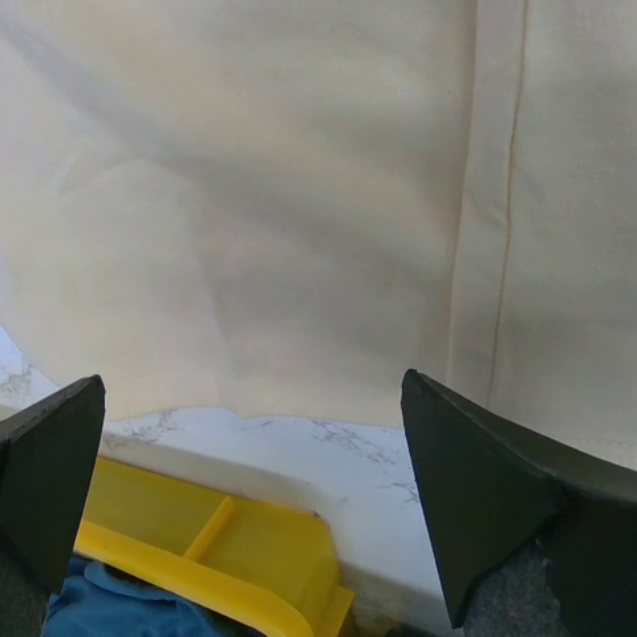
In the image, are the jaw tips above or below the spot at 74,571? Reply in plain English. In the image, the jaw tips are above the spot at 74,571.
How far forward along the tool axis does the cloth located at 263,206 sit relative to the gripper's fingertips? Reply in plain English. Along the gripper's pointing direction, the cloth located at 263,206 lies ahead of the fingertips by 63 millimeters.
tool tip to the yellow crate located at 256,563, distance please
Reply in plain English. The distance separating the yellow crate located at 256,563 from the fingertips is 125 millimeters.
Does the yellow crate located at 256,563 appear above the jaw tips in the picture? No.
